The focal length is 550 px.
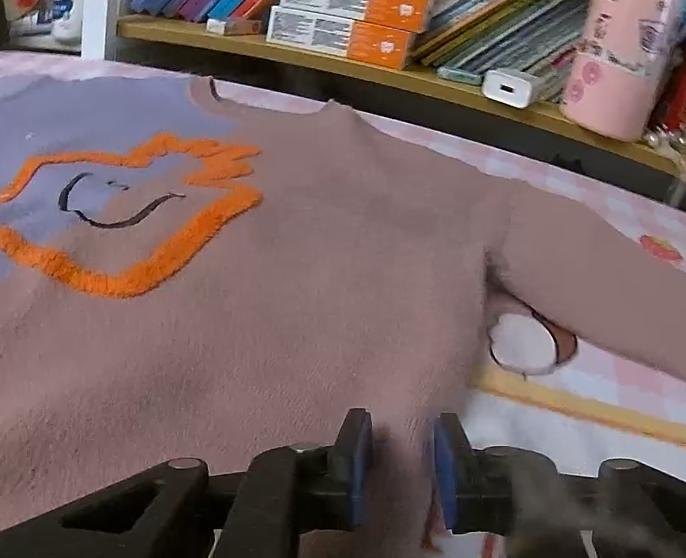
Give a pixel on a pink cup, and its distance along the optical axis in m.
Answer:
[623, 52], 0.410 m

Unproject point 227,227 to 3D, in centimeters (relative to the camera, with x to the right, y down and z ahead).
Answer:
(-5.5, -2.5, 26.1)

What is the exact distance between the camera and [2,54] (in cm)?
56.3

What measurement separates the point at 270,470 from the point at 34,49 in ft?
2.611

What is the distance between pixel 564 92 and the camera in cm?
47.2

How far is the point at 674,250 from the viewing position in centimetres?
36.0

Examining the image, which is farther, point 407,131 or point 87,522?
point 407,131

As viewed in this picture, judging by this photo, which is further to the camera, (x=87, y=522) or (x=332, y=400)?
(x=332, y=400)

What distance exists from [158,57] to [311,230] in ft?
1.457

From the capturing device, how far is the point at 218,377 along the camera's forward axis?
0.178m

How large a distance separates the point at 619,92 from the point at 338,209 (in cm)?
30.9

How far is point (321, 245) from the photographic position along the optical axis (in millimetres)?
259

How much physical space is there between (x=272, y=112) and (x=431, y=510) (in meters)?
0.360

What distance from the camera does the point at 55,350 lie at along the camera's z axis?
174 millimetres

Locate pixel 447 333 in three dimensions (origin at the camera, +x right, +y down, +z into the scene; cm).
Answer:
(4.0, 2.1, 21.0)

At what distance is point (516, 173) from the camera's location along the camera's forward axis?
43.0 cm

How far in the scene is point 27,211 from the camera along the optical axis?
247 millimetres

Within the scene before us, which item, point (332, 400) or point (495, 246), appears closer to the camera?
point (332, 400)
